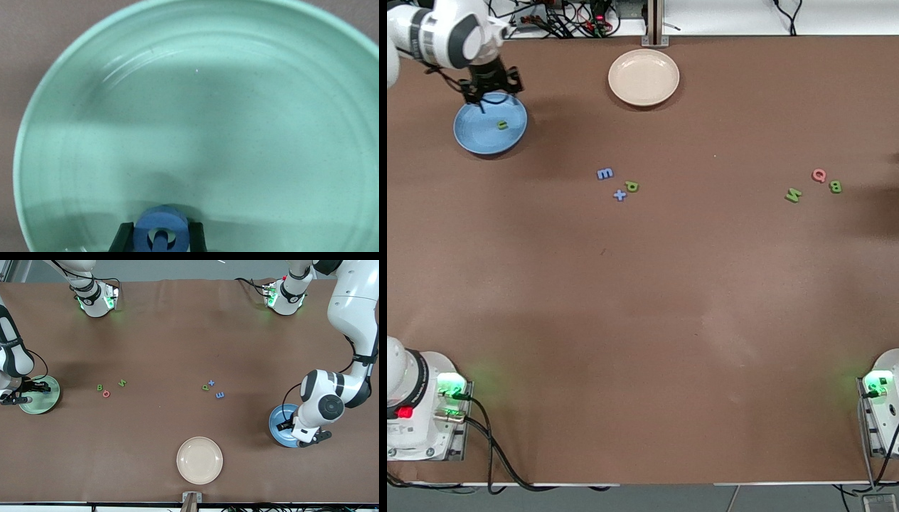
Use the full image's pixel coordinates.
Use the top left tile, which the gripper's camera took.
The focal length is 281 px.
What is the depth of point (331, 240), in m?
0.151
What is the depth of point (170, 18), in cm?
12.5
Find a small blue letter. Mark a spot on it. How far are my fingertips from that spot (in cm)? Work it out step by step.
Where the fingertips would meet: pixel (161, 238), depth ≈ 16.4 cm
Small blue letter: pixel (159, 243), depth ≈ 14.8 cm
Ahead = object depth - fingertip depth = 14.8 - 16.4 = -1.6 cm
Right of the fingertips ≈ 0.0 cm
Down from the fingertips ≈ -0.3 cm
Straight-line distance = √(ahead² + right² + down²) = √((-1.6)² + 0.0² + (-0.3)²) = 1.6 cm
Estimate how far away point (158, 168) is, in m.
0.154
